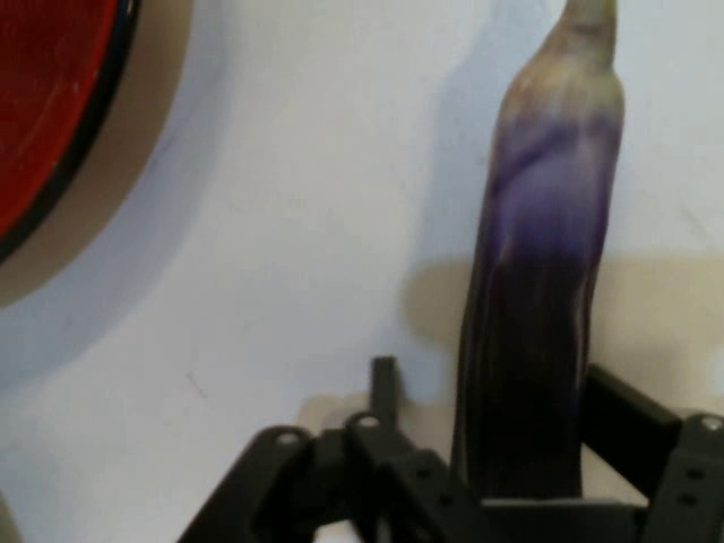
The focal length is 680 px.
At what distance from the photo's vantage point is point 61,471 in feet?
0.77

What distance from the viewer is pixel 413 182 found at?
197 millimetres

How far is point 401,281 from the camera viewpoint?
0.20 m

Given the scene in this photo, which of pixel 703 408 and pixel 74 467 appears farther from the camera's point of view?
pixel 74 467

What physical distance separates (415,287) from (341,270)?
0.076 ft

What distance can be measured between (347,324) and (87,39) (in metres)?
0.12

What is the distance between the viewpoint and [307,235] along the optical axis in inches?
8.10

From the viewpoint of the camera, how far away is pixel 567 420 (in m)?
0.16

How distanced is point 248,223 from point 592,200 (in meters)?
0.10

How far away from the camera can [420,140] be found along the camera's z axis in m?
0.20

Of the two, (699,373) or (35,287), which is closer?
(699,373)

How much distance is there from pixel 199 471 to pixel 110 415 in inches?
1.38

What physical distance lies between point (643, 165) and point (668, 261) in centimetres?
2.7

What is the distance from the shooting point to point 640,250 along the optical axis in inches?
7.36

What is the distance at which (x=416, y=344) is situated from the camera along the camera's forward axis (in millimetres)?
204

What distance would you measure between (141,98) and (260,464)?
0.434 feet

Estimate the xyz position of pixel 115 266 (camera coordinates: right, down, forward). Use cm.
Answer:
(-7.9, -0.1, 21.9)

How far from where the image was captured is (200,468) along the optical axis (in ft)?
0.73

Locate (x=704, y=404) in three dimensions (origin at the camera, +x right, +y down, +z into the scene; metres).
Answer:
(0.094, 0.037, 0.189)

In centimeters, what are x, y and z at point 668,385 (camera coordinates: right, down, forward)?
(8.4, 3.2, 19.0)

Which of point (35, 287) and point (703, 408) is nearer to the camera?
point (703, 408)
